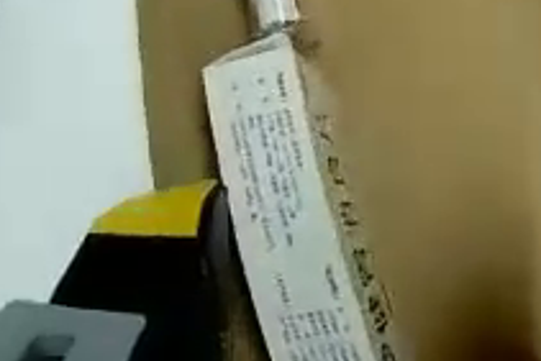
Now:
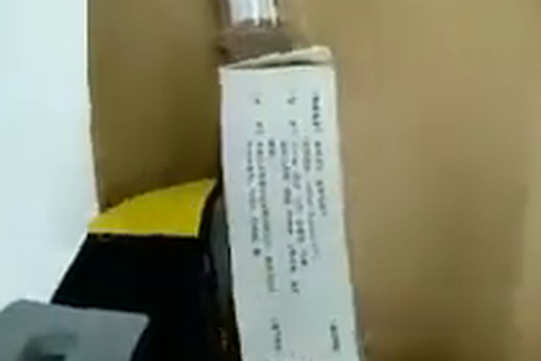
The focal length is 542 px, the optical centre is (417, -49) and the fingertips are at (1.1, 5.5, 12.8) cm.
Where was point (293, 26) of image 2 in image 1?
[314, 24]
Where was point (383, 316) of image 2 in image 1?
[406, 291]
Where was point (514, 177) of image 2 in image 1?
[524, 161]
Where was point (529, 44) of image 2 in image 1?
[529, 34]
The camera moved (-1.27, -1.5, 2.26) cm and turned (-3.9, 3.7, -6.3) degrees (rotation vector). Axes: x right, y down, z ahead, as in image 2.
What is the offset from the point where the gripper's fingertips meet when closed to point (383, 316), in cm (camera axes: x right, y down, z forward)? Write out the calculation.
In image 1: (406, 291)
Lens distortion: too large to triangulate
Estimated depth ≈ 14.7 cm
Right of the camera ≈ -1.1 cm
Down from the camera ≈ 11.9 cm
Offset = (right, down, depth) - fingertips = (-1.1, 11.9, 14.7) - (1.1, 5.5, 12.8) = (-2.2, 6.4, 1.9) cm
Between the fingers? no
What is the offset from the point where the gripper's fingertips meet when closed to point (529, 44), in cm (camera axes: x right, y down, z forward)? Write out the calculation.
In image 1: (529, 34)
Lens distortion: small
Corrected for the turn = (529, 34) rotated by (3.9, -3.7, 6.3) degrees = (485, 6)
Disparity in x = 485 - 529 = -44 px
Pixels from centre = 485 - 417 = 68 px
Depth = (focal length × move right - pixels from centre × move ahead) / disparity = (542 × (-1.27) - 68 × 2.26) / (-44) = (-688.34 - 153.68) / (-44) = -842.02 / (-44) = 19.1 cm
Right of the camera = (x - centre x) × depth / focal length = (529 - 417) × 19.1 / 542 = 3.9 cm
Down from the camera = (y - centre y) × depth / focal length = (44 - (-49)) × 19.1 / 542 = 3.3 cm
Offset = (right, down, depth) - fingertips = (3.9, 3.3, 19.1) - (1.1, 5.5, 12.8) = (2.8, -2.2, 6.3) cm
Between the fingers? no
